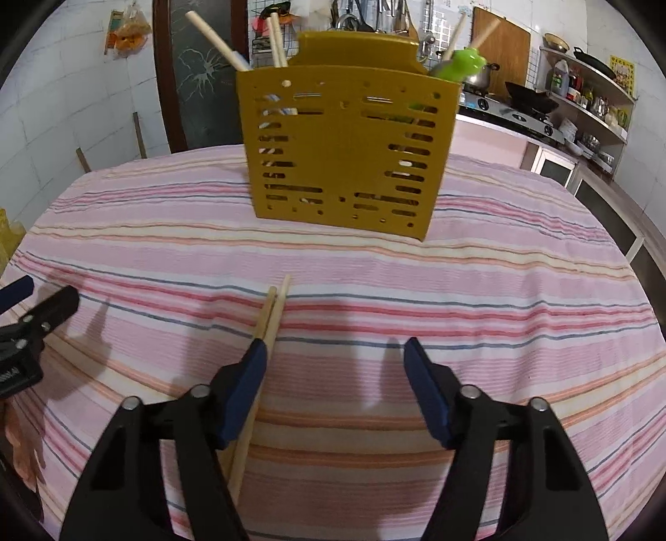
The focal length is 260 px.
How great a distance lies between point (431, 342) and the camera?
5.37 inches

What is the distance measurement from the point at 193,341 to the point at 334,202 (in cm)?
14.3

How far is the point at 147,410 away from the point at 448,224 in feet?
0.807

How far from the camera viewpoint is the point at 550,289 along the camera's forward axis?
15.9 cm

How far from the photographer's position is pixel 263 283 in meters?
0.163

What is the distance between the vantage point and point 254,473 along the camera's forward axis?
0.284 feet

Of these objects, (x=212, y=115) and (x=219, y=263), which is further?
(x=212, y=115)

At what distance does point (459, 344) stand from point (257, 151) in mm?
193

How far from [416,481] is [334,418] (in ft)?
0.173

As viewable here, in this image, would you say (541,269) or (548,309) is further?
(541,269)

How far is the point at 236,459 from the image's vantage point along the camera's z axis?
0.088 metres

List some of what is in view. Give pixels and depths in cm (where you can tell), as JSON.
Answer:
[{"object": "green-handled utensil", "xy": [466, 63]}, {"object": "perforated yellow utensil holder", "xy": [341, 150], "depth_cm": 16.4}, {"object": "striped tablecloth", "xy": [500, 291], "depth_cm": 16.0}]

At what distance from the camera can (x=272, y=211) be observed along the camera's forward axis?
0.214 m

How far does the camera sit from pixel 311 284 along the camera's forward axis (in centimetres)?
16.3

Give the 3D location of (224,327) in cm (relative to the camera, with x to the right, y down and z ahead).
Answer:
(-6.5, 3.2, 14.0)

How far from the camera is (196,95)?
110.6 centimetres

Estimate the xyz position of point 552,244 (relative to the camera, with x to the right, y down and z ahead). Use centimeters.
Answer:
(23.7, -3.1, 20.2)

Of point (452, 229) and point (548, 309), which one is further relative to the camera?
point (452, 229)
